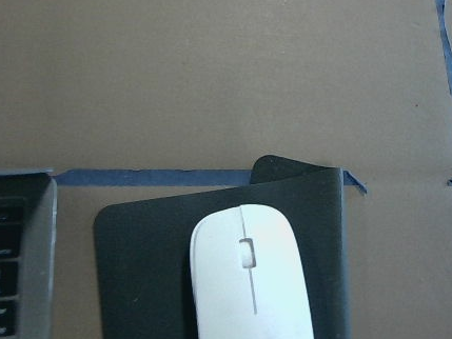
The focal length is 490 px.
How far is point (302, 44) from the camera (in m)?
0.34
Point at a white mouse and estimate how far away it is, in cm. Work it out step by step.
Pixel: (249, 290)
Opposite edges: (193, 292), (304, 278)
Span in the image = sqrt((304 - 193)^2 + (292 - 278)^2) = 112 px
Physical span: about 5.7 cm
Depth = focal length * physical span / span in the image = 490 * 5.7 / 112 = 24.9 cm
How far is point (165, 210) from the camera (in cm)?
28.0
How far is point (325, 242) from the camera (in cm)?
28.4
